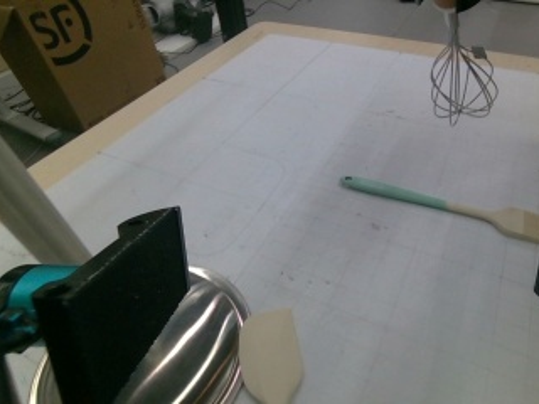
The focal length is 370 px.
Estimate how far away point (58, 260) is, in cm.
17.3
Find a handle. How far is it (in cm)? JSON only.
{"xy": [371, 187], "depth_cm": 36.7}
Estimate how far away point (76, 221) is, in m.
0.354
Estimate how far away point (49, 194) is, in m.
0.383
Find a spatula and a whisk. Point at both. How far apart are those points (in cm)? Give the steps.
Spatula: at (268, 349), depth ≈ 25.7 cm
Whisk: at (465, 90), depth ≈ 51.2 cm
Difference across the image ≈ 35.2 cm
Depth difference = 51.2 − 25.7 = 25.5 cm
Total distance = √(difference across the image² + depth difference²) = √(35.2² + 25.5²) = 43.5 cm
